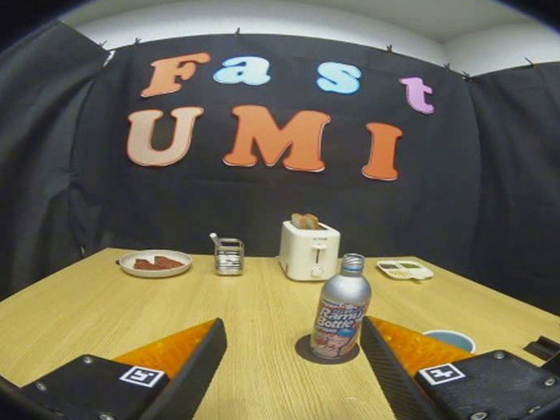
camera-to-small tray near <404, 269> distance (centimeters)	70.4
camera-to-toaster near <308, 249> distance (centimeters)	60.8
camera-to-small metal rack near <229, 255> distance (centimeters)	62.4
camera-to-spot at pixel <238, 373> distance (centimeters)	26.8
camera-to-dark round coaster near <308, 352> distance (centimeters)	32.3
camera-to-plate near <155, 263> distance (centimeters)	63.9
